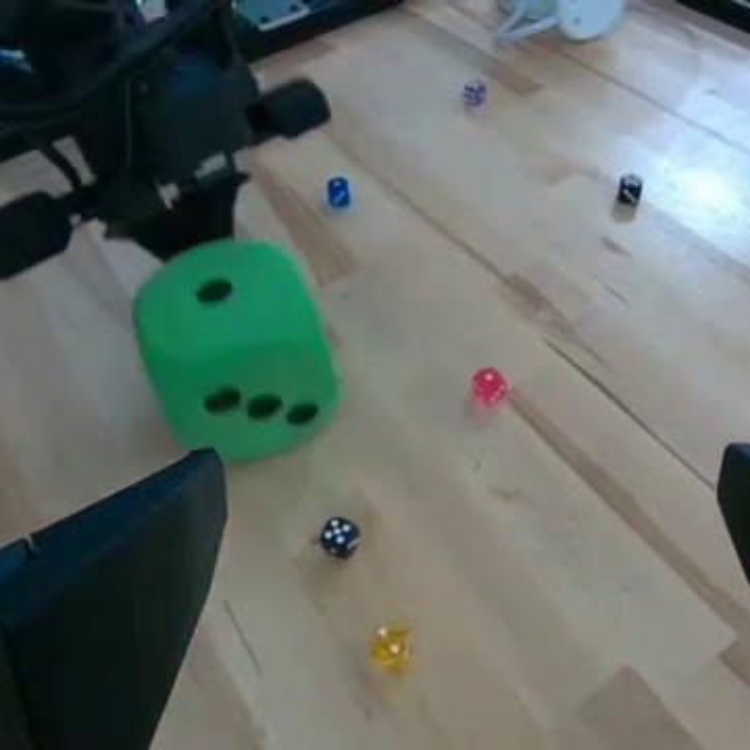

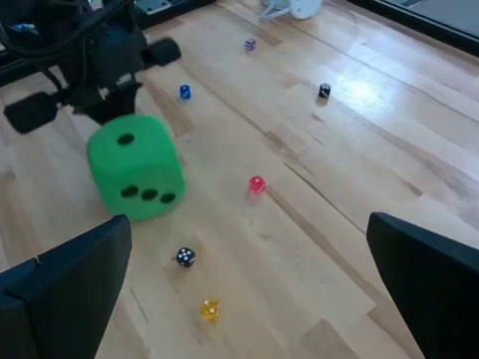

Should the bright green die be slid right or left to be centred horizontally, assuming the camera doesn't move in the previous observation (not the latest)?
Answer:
right
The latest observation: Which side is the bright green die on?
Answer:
left
